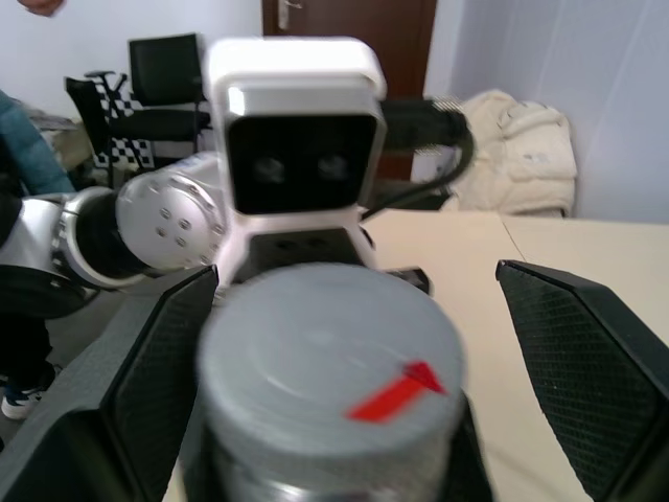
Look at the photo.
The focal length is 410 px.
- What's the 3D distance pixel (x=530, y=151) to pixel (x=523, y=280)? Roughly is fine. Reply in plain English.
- 0.95 m or so.
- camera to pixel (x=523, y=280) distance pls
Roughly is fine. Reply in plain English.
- Roughly 0.09 m.
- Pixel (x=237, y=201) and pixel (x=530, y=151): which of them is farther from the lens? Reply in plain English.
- I'd go with pixel (x=530, y=151).
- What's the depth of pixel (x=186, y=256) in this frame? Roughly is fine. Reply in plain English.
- 0.22 m or so.
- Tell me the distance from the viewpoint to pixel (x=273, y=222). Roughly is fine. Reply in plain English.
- The depth is 0.13 m.
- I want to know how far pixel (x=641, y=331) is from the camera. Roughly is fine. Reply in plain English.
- It's about 0.06 m away.
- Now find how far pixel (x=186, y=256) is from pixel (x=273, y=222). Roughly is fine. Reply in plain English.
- It comes to 0.11 m.
